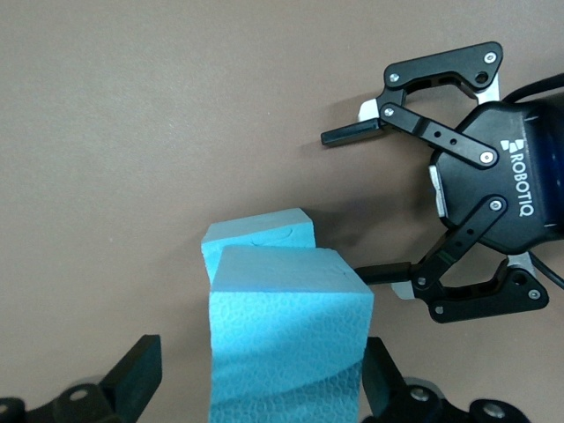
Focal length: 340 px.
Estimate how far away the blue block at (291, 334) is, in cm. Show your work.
Actual size ≈ 5.8 cm
Opposite edges: (211, 334), (367, 334)
Apparent size = 367 - 211 = 156 px
Depth = focal length · actual size / apparent size = 340 · 5.8 / 156 = 12.6 cm
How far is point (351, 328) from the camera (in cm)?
12.9
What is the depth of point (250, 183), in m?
0.235
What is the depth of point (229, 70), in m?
0.221
